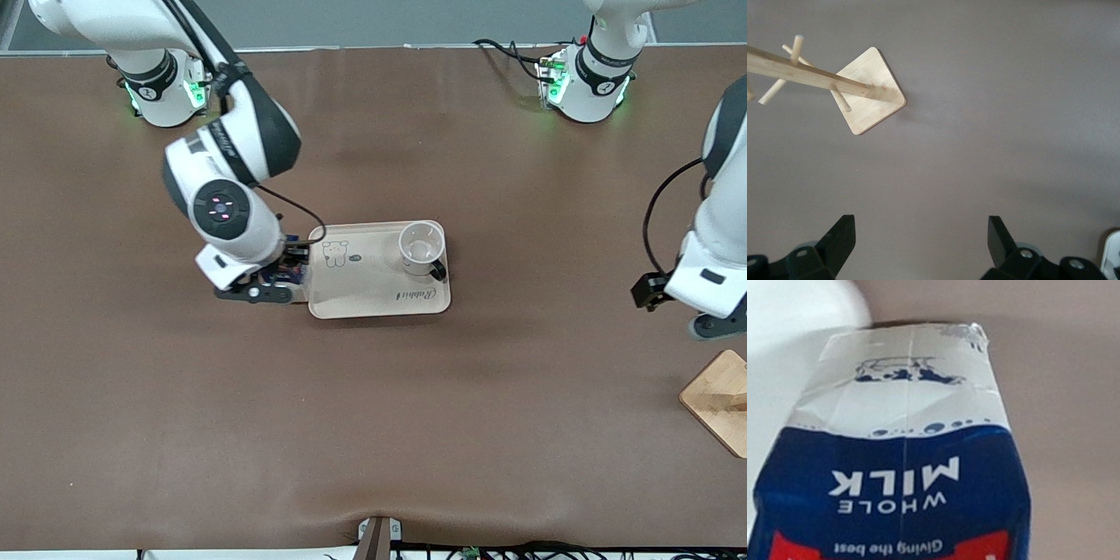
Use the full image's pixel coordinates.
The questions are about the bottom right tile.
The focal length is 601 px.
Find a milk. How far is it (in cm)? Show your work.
Pixel: (894, 543)
Edge pixels: (750, 533), (1029, 533)
Size in the image = 1029 - 750 = 279 px
True size ≈ 6.2 cm
Depth = focal length · true size / size in the image = 601 · 6.2 / 279 = 13.4 cm
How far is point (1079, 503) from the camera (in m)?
0.345
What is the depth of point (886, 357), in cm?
21.0
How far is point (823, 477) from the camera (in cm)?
14.6
